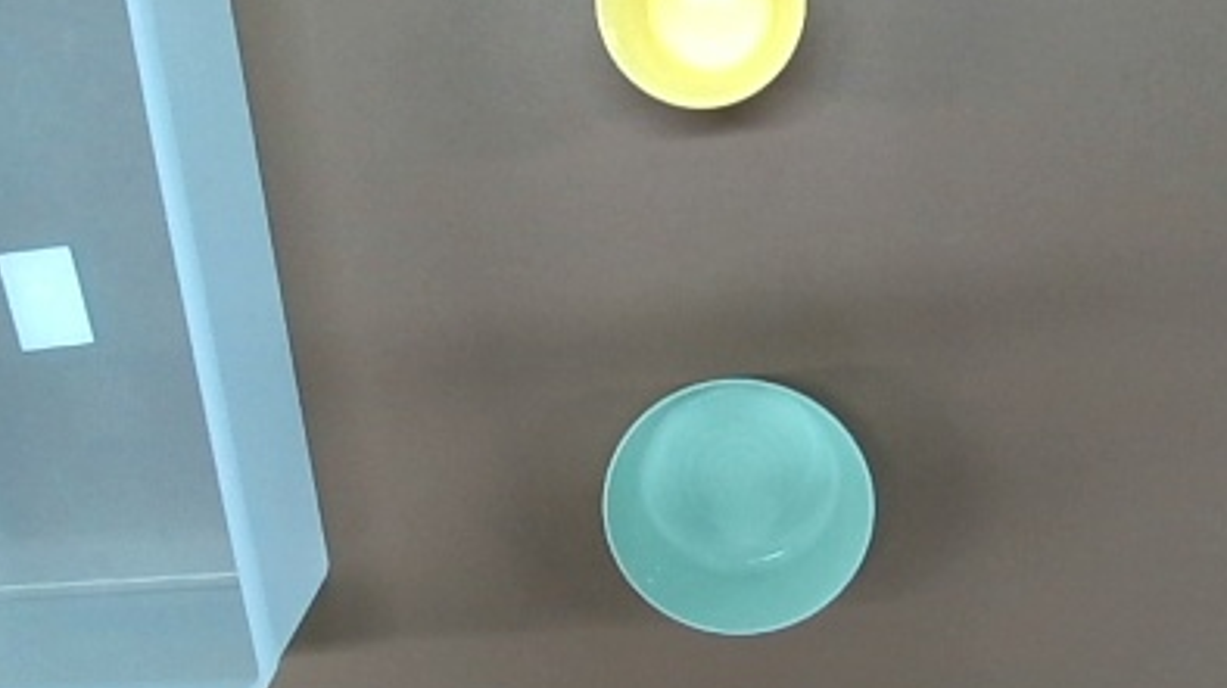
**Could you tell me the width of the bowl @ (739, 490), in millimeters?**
around 122 mm

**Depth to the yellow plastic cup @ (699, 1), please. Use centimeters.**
around 51.2 cm

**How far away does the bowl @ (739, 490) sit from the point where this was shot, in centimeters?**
around 57.7 cm

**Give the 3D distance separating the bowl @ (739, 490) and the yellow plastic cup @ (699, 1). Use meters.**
around 0.223 m

